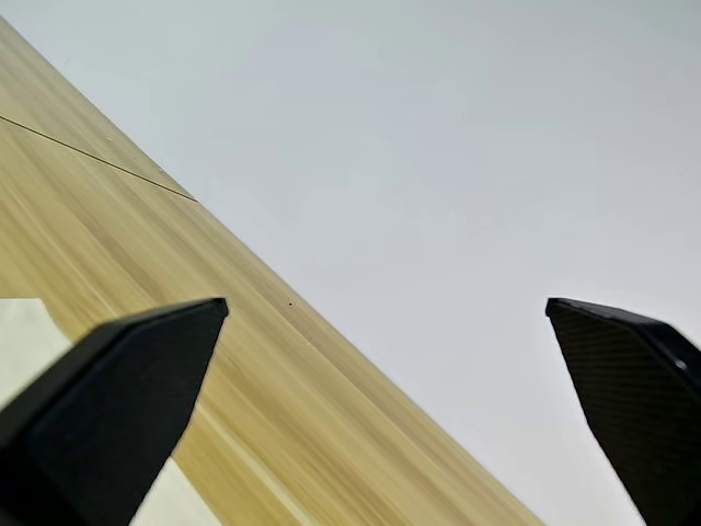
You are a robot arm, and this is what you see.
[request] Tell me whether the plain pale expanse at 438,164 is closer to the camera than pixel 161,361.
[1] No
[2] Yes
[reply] [1]
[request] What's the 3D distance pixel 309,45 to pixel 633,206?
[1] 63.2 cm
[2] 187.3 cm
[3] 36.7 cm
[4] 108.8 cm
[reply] [1]
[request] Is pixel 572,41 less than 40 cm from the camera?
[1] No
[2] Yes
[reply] [1]
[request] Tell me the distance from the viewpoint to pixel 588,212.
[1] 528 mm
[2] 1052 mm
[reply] [1]
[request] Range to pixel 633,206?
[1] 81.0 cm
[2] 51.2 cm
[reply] [2]
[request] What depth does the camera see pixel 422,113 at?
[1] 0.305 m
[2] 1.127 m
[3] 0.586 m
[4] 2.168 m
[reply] [3]
